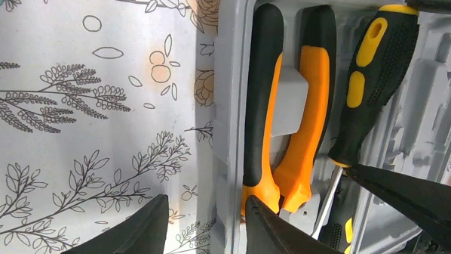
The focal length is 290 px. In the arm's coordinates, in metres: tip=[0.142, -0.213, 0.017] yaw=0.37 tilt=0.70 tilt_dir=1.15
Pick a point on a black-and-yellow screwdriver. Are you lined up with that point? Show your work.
Black-and-yellow screwdriver: pixel (384, 52)
Spot straight below the gripper: (193, 191)
Offset right in the picture ≈ 0.084 m
Offset up in the picture ≈ 0.070 m
Picture right, in the arm's axes = (cos(yaw), sin(yaw)) = (cos(0.37), sin(0.37)) = (0.932, 0.362)
Picture up, in the arm's axes = (-sin(yaw), cos(yaw)) = (-0.362, 0.932)
Move = offset right × picture right + offset up × picture up = 0.084 × (0.932, 0.362) + 0.070 × (-0.362, 0.932) = (0.053, 0.096) m
New position = tip + move = (0.142, -0.213) + (0.053, 0.096) = (0.195, -0.117) m
Distance to move = √(0.053² + 0.096²) = 0.110 m
Lined up (within 0.02 m)? 0.110 ≥ 0.02, so no
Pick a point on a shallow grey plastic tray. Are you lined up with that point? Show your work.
Shallow grey plastic tray: pixel (409, 140)
Spot straight below the gripper: (193, 191)
Offset right in the picture ≈ 0.188 m
Offset up in the picture ≈ 0.001 m
Picture right, in the arm's axes = (cos(yaw), sin(yaw)) = (cos(0.37), sin(0.37)) = (0.932, 0.362)
Picture up, in the arm's axes = (-sin(yaw), cos(yaw)) = (-0.362, 0.932)
Move = offset right × picture right + offset up × picture up = 0.188 × (0.932, 0.362) + 0.001 × (-0.362, 0.932) = (0.175, 0.069) m
New position = tip + move = (0.142, -0.213) + (0.175, 0.069) = (0.317, -0.144) m
Distance to move = √(0.175² + 0.069²) = 0.188 m
Lined up (within 0.02 m)? 0.188 ≥ 0.02, so no
